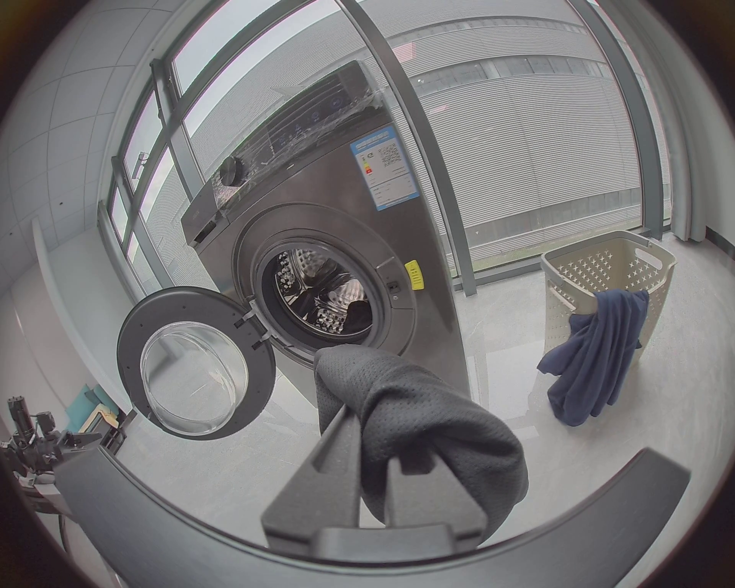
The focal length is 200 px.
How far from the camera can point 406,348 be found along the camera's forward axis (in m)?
0.423

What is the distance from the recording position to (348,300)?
30.04 inches

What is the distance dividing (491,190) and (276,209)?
1012mm

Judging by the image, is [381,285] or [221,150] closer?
[381,285]

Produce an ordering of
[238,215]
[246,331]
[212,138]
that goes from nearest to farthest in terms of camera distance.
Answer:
[238,215] < [246,331] < [212,138]

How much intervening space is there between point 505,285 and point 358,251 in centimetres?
95.1

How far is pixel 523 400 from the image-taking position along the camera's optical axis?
0.447m

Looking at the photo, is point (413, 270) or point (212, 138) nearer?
point (413, 270)

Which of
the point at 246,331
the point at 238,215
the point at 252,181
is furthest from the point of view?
the point at 246,331

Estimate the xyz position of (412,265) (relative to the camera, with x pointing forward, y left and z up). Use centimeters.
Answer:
(32.2, -7.4, 4.6)

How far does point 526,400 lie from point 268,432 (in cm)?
98.6

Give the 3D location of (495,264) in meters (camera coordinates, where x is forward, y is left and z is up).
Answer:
(1.023, -0.735, 0.168)

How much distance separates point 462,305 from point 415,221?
2.647 feet

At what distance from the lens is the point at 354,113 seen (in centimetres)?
21.6

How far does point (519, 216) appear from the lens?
864 mm

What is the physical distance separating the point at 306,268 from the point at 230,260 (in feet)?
1.146

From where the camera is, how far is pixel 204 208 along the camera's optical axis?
0.357m

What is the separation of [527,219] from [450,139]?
1.920ft

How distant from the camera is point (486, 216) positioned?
91.2 cm

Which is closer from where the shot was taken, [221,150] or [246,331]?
[246,331]

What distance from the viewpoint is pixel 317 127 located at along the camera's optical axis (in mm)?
232

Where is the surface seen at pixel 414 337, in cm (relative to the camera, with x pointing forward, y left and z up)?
(40.1, -9.6, -9.2)

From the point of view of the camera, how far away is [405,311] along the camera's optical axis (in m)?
0.380
